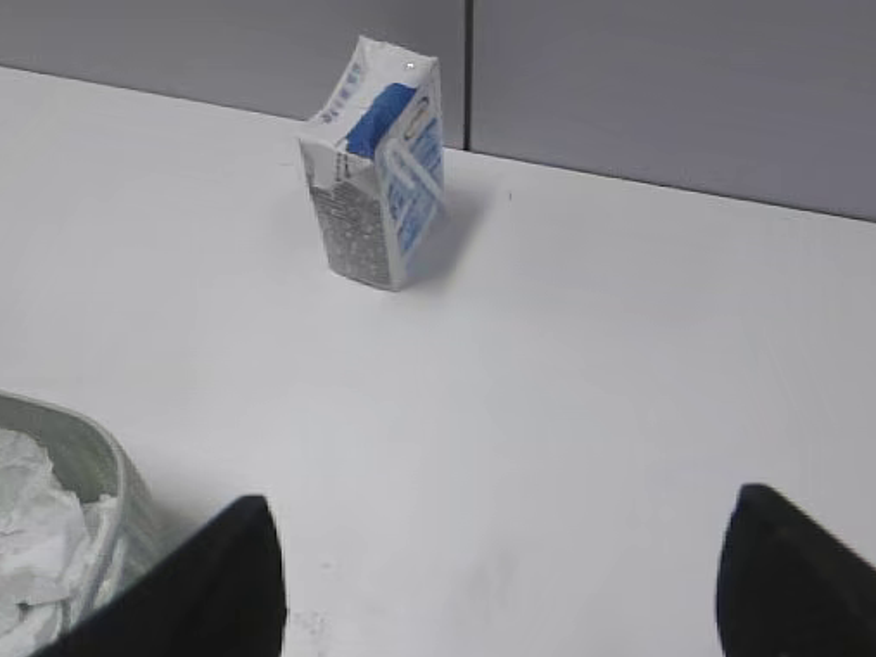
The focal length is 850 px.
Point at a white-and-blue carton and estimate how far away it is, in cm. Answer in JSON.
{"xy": [379, 168], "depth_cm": 35.2}
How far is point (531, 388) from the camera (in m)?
0.41
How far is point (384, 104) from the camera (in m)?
0.35
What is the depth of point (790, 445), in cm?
40.5
